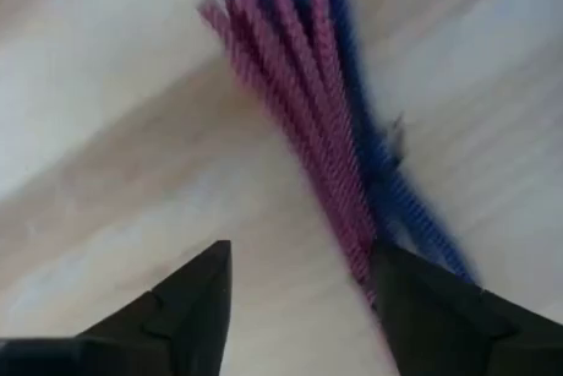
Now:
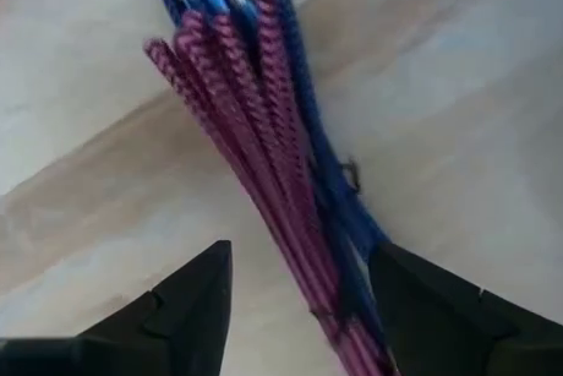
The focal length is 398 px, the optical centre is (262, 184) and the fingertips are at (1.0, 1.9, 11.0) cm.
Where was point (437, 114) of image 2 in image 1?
[484, 80]
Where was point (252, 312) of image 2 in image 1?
[296, 279]
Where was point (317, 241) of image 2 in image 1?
[358, 213]
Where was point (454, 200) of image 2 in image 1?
[498, 171]
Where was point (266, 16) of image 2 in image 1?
out of view
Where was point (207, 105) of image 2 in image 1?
[263, 70]
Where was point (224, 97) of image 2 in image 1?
[279, 61]
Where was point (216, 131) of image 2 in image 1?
[270, 95]
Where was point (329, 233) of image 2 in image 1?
[373, 202]
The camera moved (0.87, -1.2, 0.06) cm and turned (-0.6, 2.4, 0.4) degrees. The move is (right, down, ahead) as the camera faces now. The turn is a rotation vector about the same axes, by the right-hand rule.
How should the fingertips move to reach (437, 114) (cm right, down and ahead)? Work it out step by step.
Match in image 1: (484, 80)
Lens distortion: small
Without the rotation = (484, 80) rotated by (0.6, -2.4, -0.4) degrees = (462, 76)
Parallax in y = 76 − 114 = -38 px
Pixels from centre = 76 − 184 = -108 px
Depth = (focal length × move down − pixels from centre × move ahead) / parallax = (398 × (-1.2) − (-108) × 0.06) / (-38) = (-477.6 − (-6.48)) / (-38) = -471.12 / (-38) = 12.4 cm
Right of the camera = (x − centre x) × depth / focal length = (437 − 262) × 12.4 / 398 = 5.5 cm
Down from the camera = (y − centre y) × depth / focal length = (114 − 184) × 12.4 / 398 = -2.2 cm
From the fingertips = (right, down, depth) − fingertips = (5.5, -2.2, 12.4) − (1.0, 1.9, 11.0) = (4.5, -4.1, 1.4) cm
Is that point where the fingertips would close? no
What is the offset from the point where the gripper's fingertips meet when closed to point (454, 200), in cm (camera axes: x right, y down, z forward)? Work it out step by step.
Match in image 1: (498, 171)
Lens distortion: small
Without the rotation = (498, 171) rotated by (0.6, -2.4, -0.4) degrees = (476, 166)
Parallax in y = 166 − 200 = -34 px
Pixels from centre = 166 − 184 = -18 px
Depth = (focal length × move down − pixels from centre × move ahead) / parallax = (398 × (-1.2) − (-18) × 0.06) / (-34) = (-477.6 − (-1.08)) / (-34) = -476.52 / (-34) = 14.0 cm
Right of the camera = (x − centre x) × depth / focal length = (454 − 262) × 14.0 / 398 = 6.8 cm
Down from the camera = (y − centre y) × depth / focal length = (200 − 184) × 14.0 / 398 = 0.6 cm
From the fingertips = (right, down, depth) − fingertips = (6.8, 0.6, 14.0) − (1.0, 1.9, 11.0) = (5.8, -1.3, 3.0) cm
Is that point where the fingertips would close? no
